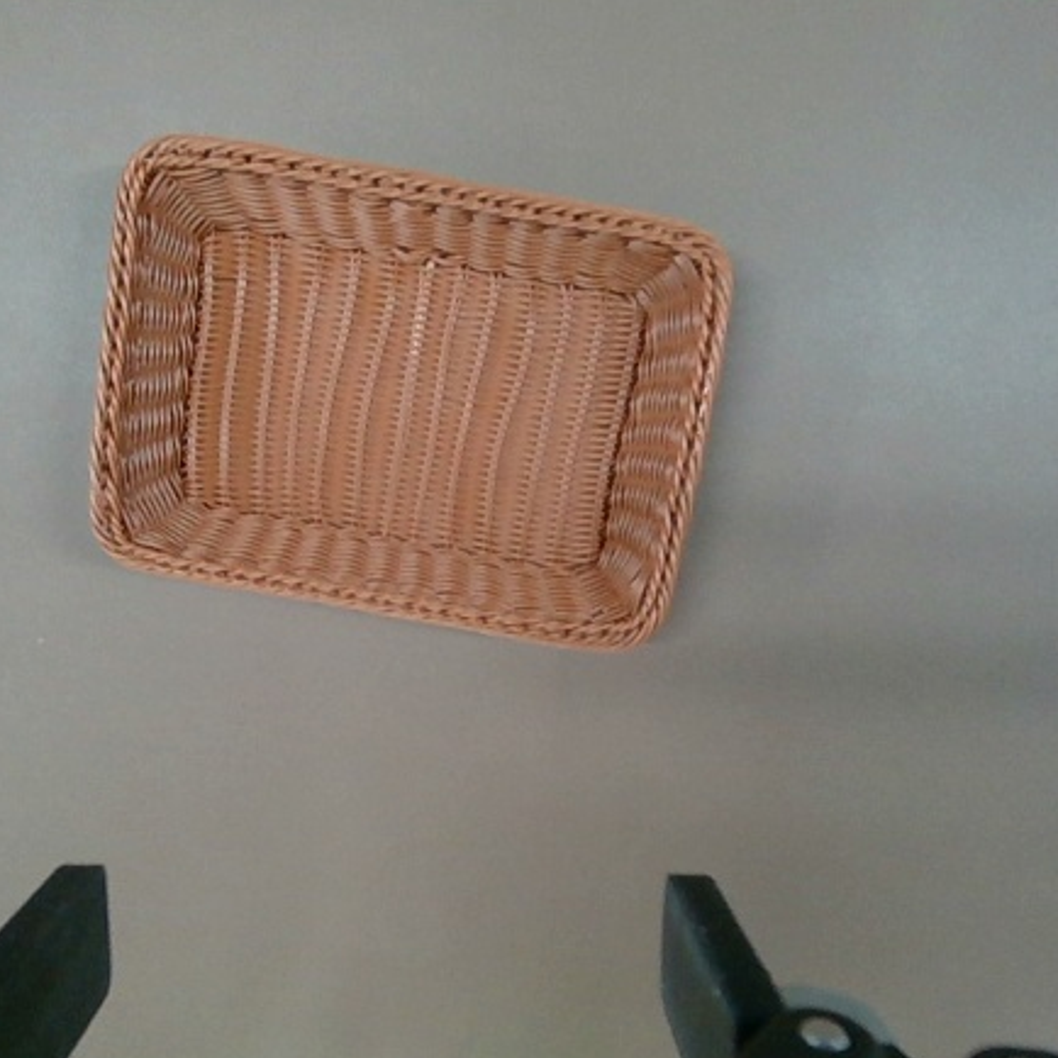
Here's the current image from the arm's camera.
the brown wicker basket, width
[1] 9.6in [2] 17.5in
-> [1] 9.6in
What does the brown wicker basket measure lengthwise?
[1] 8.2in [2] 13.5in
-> [2] 13.5in
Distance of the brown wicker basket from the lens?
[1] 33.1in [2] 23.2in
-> [2] 23.2in
